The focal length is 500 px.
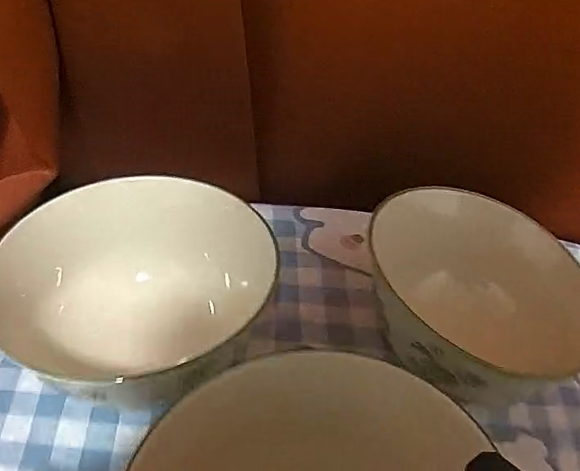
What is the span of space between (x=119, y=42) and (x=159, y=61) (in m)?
0.025

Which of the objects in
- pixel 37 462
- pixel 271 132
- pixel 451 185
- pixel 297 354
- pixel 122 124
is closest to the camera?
pixel 297 354

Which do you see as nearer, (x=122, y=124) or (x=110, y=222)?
(x=110, y=222)

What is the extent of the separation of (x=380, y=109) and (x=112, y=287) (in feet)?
0.652

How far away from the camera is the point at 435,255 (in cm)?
26.9

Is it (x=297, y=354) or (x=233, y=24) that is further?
(x=233, y=24)

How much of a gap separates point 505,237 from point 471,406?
94 mm

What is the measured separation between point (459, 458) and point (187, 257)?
0.161 metres

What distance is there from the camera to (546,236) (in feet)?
0.850

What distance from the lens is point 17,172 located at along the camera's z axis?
26.7cm

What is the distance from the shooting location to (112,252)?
0.246 metres

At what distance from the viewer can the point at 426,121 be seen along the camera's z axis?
32.3 cm

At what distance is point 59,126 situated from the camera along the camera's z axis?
26.3 centimetres

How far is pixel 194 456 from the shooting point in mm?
143

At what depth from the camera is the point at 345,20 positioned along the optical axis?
0.274m

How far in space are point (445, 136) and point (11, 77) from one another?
26.4 centimetres

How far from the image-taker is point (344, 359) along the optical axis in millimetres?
167

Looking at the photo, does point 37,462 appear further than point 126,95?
No

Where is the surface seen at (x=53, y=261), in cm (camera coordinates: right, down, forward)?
(-11.3, 0.9, 22.5)

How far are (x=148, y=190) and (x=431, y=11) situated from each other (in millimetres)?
195

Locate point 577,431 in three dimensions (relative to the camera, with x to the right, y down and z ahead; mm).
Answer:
(176, 95, 246)

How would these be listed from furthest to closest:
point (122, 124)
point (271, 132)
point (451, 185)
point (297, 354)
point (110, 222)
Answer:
point (451, 185) > point (271, 132) > point (122, 124) > point (110, 222) > point (297, 354)

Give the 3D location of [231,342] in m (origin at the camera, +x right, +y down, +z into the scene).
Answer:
(-0.020, 0.037, 0.171)
